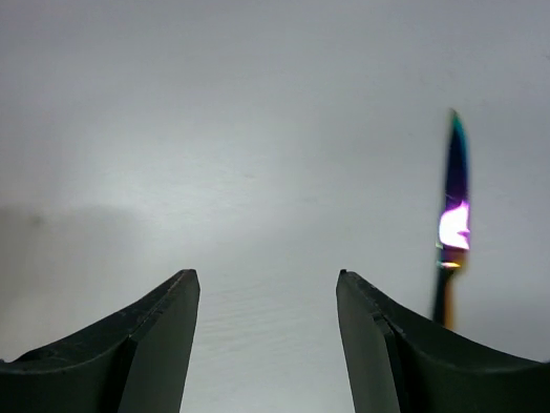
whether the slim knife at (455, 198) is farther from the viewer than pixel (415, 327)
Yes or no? yes
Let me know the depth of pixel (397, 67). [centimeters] 33.2
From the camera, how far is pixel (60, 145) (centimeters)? 39.5
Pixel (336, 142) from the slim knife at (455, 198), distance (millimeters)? 99
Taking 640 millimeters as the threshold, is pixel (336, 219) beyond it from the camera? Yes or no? no
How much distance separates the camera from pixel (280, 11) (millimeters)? 360
